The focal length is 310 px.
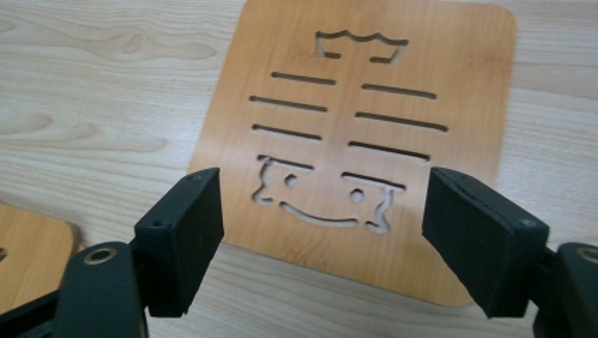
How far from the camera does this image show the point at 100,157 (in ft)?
0.569

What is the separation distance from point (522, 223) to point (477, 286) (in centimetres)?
2.0

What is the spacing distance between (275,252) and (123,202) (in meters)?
0.089

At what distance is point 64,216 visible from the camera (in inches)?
6.64

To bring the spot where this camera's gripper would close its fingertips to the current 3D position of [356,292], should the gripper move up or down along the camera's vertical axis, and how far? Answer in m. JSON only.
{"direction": "down", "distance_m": 0.044}

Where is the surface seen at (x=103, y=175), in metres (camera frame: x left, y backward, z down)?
(0.108, -0.170, 0.003)

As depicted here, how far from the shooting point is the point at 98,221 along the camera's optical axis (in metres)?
0.163

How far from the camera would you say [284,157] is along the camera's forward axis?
0.494ft

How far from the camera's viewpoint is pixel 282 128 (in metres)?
0.154

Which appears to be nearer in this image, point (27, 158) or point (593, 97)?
point (593, 97)

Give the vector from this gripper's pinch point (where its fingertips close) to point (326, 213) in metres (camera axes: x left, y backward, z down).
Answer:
(-0.004, -0.027, 0.012)

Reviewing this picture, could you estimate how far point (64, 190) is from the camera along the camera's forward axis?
173 mm

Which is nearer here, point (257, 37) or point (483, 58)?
point (483, 58)

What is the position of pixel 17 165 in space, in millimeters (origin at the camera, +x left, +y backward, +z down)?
(170, -185, -3)

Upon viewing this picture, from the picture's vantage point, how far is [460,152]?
135 millimetres

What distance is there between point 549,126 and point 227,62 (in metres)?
0.158

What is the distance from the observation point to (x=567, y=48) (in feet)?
0.450

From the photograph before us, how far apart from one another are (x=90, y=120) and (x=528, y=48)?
23.6 centimetres

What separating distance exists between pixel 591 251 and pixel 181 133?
16.6 centimetres

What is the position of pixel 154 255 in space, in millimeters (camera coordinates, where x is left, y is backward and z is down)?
(31, -66, 19)

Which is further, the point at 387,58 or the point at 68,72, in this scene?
the point at 68,72

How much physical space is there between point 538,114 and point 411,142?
5.5cm

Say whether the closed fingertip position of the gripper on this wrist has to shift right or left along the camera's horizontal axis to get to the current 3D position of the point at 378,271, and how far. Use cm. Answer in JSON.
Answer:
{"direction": "right", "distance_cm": 2.5}

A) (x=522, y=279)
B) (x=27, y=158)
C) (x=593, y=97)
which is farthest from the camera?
(x=27, y=158)

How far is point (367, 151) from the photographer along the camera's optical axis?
5.62 inches

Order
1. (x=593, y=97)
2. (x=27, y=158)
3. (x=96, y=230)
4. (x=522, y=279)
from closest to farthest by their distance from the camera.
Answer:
(x=522, y=279), (x=593, y=97), (x=96, y=230), (x=27, y=158)

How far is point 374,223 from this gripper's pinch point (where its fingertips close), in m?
0.036
